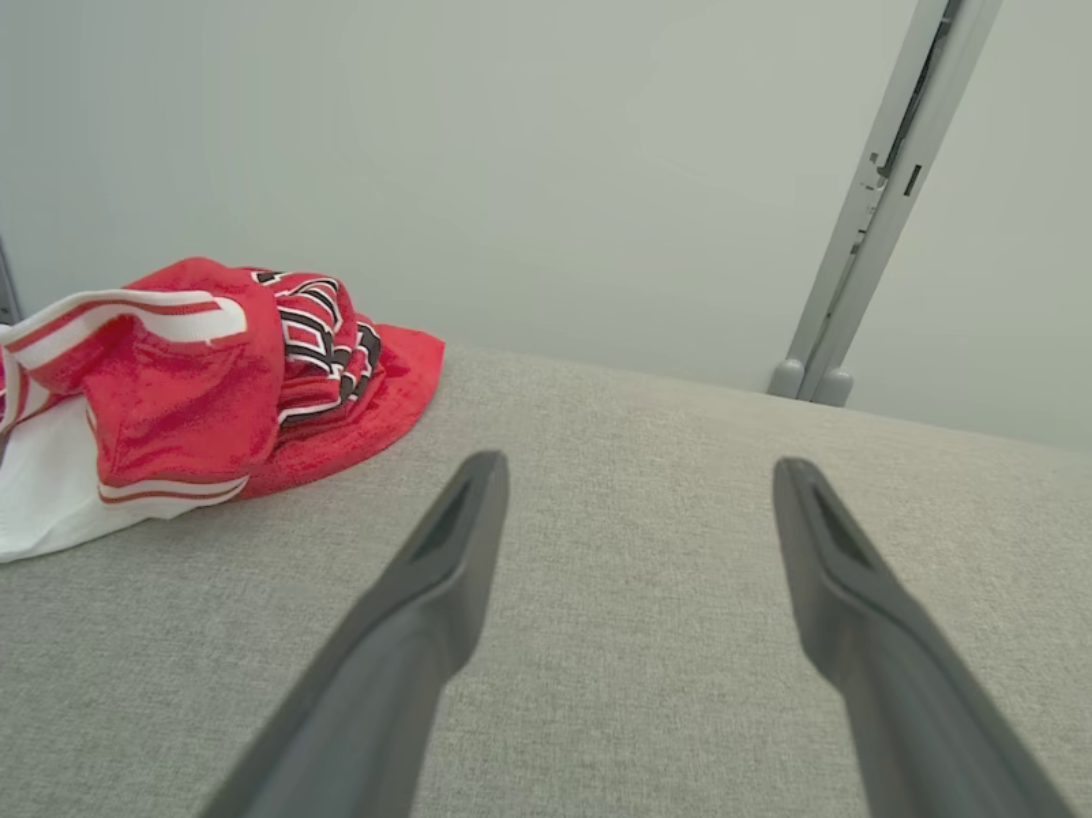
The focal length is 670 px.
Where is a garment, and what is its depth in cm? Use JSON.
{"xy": [211, 383], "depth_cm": 23.9}
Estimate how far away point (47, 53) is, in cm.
64.6
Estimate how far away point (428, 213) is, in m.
0.753
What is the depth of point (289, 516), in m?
0.292
